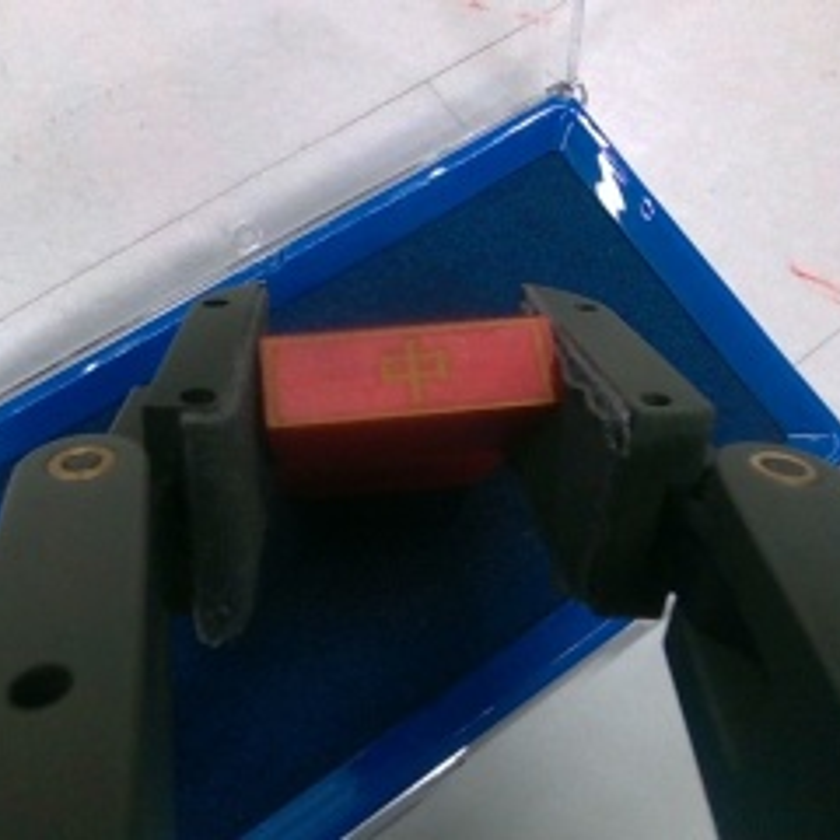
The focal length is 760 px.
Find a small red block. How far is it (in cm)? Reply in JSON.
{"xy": [404, 376], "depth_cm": 8.8}
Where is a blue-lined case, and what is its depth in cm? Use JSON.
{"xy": [680, 330], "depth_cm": 13.2}
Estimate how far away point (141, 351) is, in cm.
12.2
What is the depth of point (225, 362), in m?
0.085
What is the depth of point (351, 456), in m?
0.096
